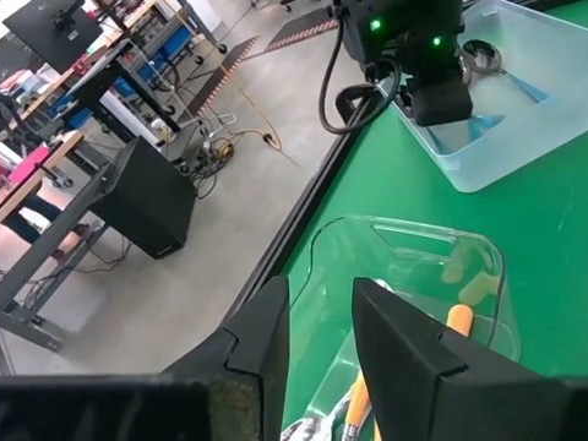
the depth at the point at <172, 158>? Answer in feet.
11.4

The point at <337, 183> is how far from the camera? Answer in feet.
1.9

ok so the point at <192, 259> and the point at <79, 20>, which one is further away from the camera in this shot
point at <79, 20>

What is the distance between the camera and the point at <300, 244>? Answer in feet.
1.8

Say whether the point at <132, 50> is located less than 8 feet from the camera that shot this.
No.

